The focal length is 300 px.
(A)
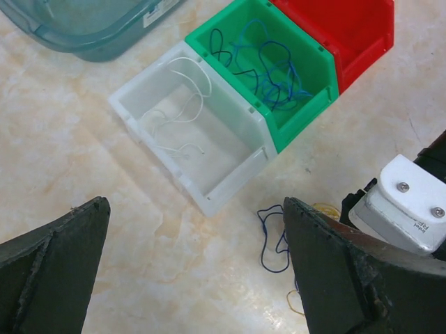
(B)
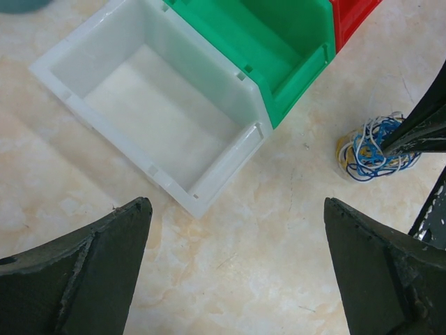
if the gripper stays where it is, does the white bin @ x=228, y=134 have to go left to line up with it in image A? yep
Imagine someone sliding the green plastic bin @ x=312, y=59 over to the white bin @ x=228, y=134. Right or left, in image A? left
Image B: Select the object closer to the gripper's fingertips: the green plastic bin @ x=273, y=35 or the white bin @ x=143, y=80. white bin
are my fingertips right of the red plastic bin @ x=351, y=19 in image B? nope
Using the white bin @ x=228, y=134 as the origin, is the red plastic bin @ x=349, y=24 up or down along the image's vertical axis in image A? up
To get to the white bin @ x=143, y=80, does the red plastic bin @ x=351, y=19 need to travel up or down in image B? down
